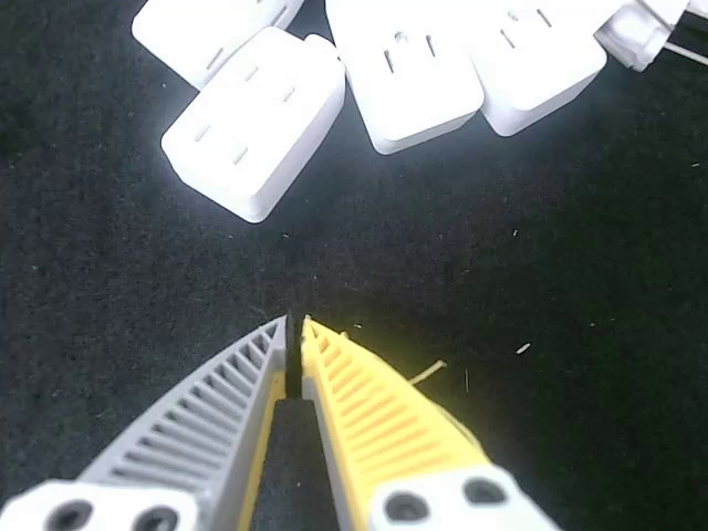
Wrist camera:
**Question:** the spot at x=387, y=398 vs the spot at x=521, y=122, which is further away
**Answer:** The spot at x=521, y=122 is further.

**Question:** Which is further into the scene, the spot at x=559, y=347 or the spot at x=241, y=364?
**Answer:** The more distant is the spot at x=559, y=347.

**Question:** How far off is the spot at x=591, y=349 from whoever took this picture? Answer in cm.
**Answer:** Approximately 13.7 centimetres.

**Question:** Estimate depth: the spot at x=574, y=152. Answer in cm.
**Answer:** The camera is 14.6 centimetres from the spot at x=574, y=152.

